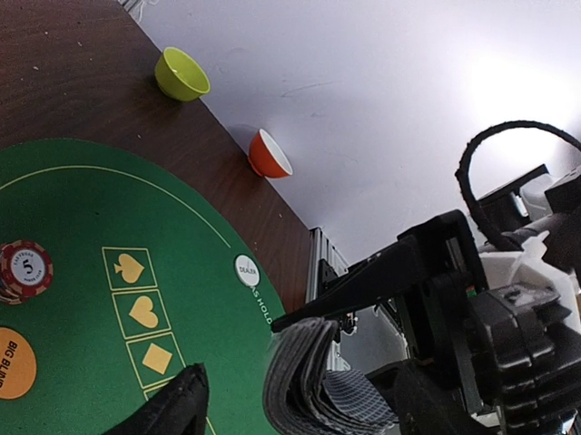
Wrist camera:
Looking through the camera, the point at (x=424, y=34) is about 20.3 in away.
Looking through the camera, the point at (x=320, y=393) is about 3.8 in away.
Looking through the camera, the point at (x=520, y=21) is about 17.9 in away.
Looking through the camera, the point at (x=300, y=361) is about 3.9 in away.
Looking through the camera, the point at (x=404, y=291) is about 4.8 in away.
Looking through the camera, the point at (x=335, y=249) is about 31.5 in away.
